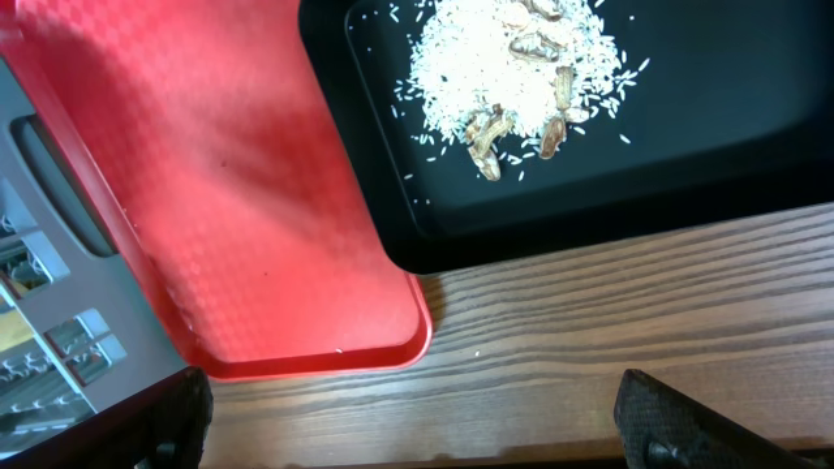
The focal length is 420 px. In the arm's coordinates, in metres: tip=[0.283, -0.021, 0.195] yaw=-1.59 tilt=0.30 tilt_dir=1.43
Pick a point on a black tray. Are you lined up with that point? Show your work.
Black tray: at (725, 121)
Spot straight below the gripper: (508, 173)
Error right in the image ≈ 0.113 m
Error up in the image ≈ 0.038 m
Image right, in the arm's axes = (cos(yaw), sin(yaw)) = (cos(-1.59), sin(-1.59)) = (-0.019, -1.000)
Image up, in the arm's axes = (-sin(yaw), cos(yaw)) = (1.000, -0.019)
Move = error right × image right + error up × image up = 0.113 × (-0.019, -1.000) + 0.038 × (1.000, -0.019) = (0.036, -0.114) m
Target = tip + move = (0.283, -0.021) + (0.036, -0.114) = (0.319, -0.135) m
Distance to move = √(0.036² + (-0.114)²) = 0.120 m
Lined up (within 0.02 m)? 0.120 ≥ 0.02, so no
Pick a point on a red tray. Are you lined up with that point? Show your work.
Red tray: at (180, 78)
Spot straight below the gripper: (508, 173)
Error right in the image ≈ -0.258 m
Error up in the image ≈ 0.054 m
Image right, in the arm's axes = (cos(yaw), sin(yaw)) = (cos(-1.59), sin(-1.59)) = (-0.019, -1.000)
Image up, in the arm's axes = (-sin(yaw), cos(yaw)) = (1.000, -0.019)
Move = error right × image right + error up × image up = -0.258 × (-0.019, -1.000) + 0.054 × (1.000, -0.019) = (0.059, 0.257) m
Target = tip + move = (0.283, -0.021) + (0.059, 0.257) = (0.342, 0.236) m
Distance to move = √(0.059² + 0.257²) = 0.264 m
Lined up (within 0.02 m)? 0.264 ≥ 0.02, so no
